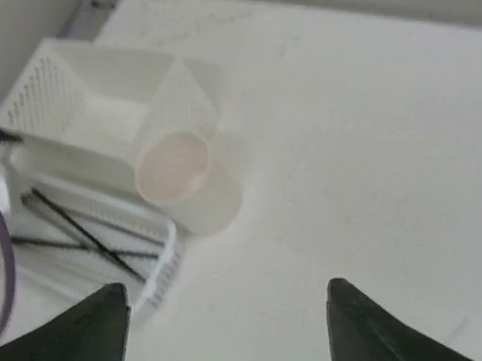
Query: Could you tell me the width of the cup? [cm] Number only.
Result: 6.5
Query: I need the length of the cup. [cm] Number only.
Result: 10.6
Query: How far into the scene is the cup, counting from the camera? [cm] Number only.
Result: 51.5
